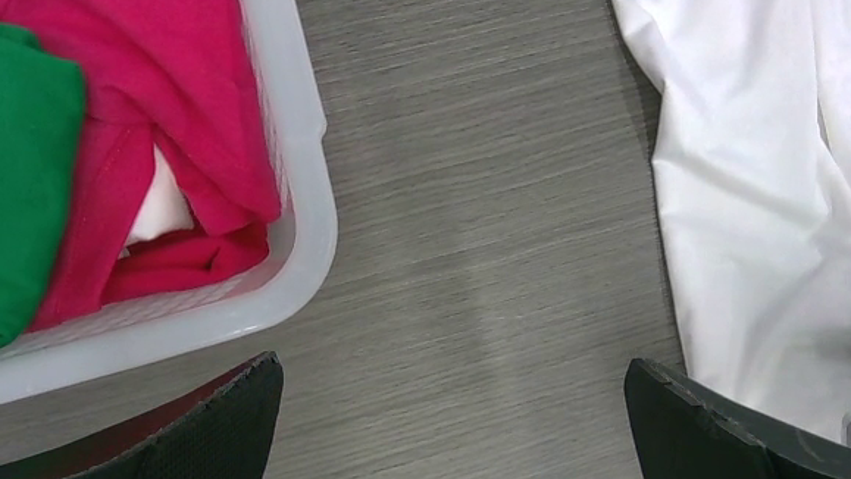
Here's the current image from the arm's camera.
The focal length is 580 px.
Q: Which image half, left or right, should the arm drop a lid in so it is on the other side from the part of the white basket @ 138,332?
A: right
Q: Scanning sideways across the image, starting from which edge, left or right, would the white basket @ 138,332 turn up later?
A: right
